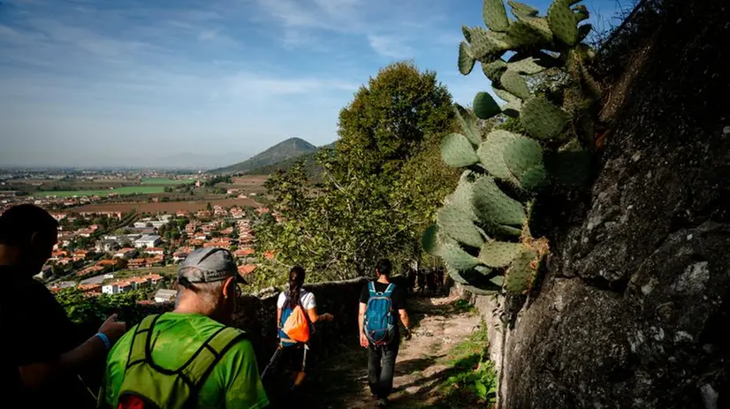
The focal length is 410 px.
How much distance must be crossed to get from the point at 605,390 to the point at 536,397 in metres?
0.75

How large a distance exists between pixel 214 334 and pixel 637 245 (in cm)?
228

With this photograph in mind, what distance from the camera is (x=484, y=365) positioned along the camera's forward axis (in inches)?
219

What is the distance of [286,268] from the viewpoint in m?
10.1

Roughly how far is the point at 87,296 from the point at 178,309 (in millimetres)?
3028

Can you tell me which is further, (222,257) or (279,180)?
(279,180)

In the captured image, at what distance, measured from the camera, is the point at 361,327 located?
15.2 ft

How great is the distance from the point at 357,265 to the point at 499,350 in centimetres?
593

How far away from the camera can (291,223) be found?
9688 mm

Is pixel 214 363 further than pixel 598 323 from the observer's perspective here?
No

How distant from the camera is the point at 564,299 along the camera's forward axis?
113 inches

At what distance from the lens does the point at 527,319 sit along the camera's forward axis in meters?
3.45

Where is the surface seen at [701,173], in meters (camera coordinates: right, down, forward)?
(1.65, -0.15, 2.01)

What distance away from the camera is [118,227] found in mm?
41156

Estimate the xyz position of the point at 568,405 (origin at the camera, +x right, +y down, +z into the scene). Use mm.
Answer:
(1226, 1213, 2467)

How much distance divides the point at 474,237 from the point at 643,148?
6.00ft

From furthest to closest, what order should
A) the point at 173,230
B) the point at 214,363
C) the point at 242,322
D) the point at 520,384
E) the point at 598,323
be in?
the point at 173,230, the point at 242,322, the point at 520,384, the point at 598,323, the point at 214,363

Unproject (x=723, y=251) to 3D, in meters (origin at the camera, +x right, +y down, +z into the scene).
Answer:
(1.52, 0.20, 1.74)

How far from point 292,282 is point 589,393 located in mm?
2786

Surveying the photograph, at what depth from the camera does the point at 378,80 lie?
22.5m

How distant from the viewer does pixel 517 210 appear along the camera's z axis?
3592mm

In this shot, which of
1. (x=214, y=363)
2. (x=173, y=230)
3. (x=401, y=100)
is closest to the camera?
(x=214, y=363)

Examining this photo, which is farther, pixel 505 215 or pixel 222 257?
pixel 505 215
